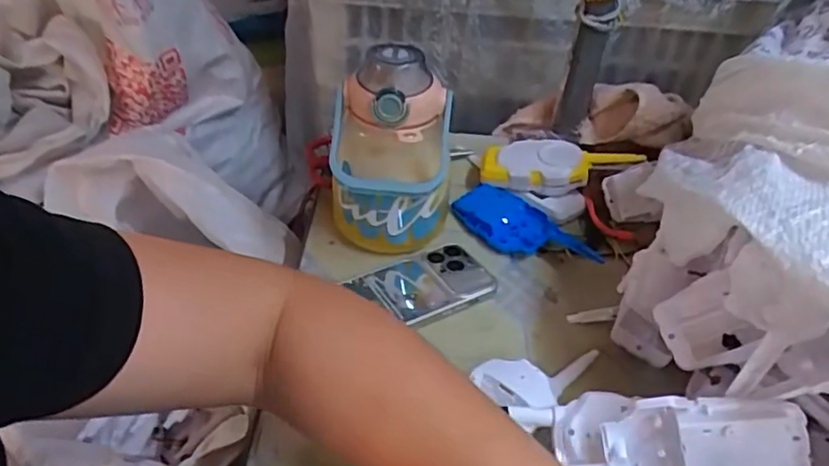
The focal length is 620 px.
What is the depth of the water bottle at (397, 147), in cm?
54.3
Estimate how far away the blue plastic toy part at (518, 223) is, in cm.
60.4
